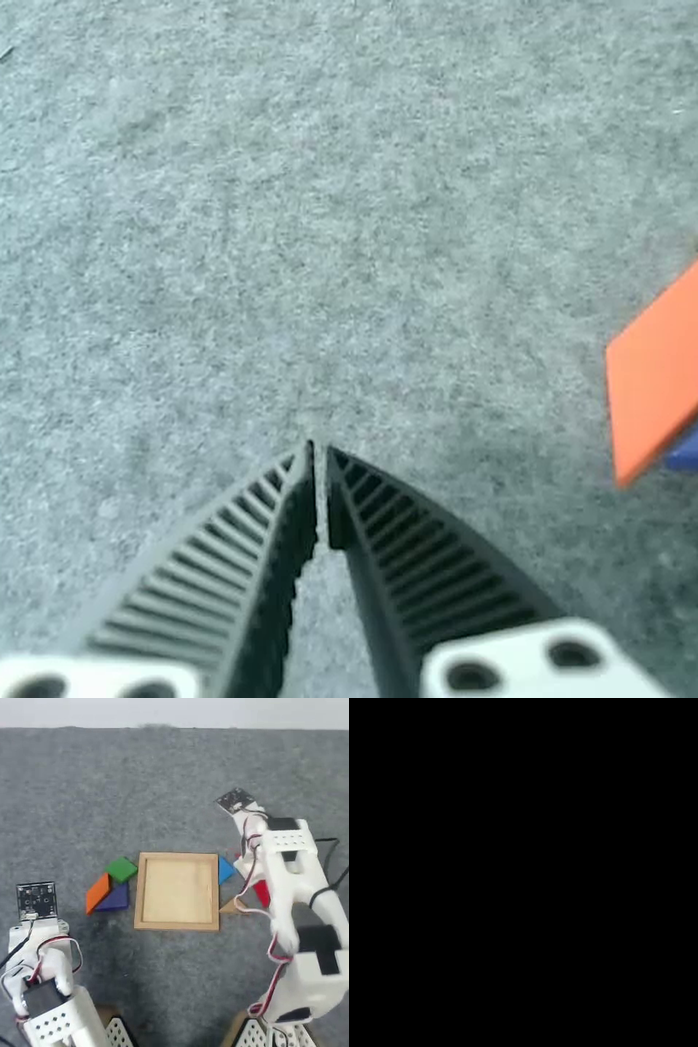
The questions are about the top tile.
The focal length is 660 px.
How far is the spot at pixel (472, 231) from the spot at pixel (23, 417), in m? Around 0.152 m.
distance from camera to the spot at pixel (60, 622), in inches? 7.2 in from the camera.
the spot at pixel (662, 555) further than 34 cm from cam No.
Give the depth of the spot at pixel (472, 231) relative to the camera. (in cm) It's 19.6 cm away.
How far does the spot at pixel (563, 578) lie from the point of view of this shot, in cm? About 15.6 cm from the camera.
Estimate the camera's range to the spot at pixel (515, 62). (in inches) Maybe 8.5 in.
